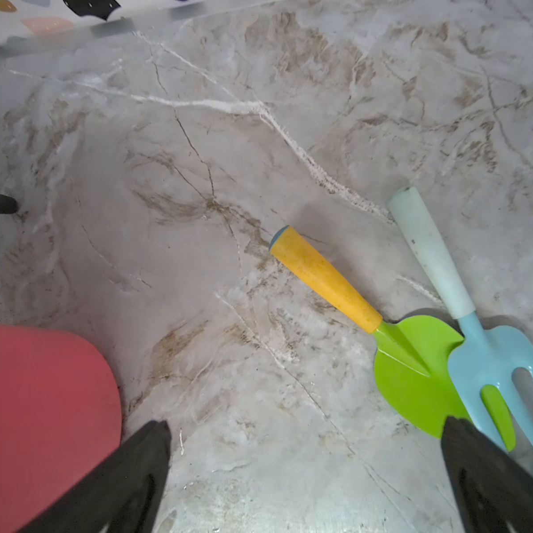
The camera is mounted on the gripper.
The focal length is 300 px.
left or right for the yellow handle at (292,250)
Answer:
left
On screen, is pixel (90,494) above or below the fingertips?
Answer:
below
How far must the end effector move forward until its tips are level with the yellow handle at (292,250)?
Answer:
141 millimeters
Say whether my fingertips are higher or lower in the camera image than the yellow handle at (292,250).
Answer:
lower
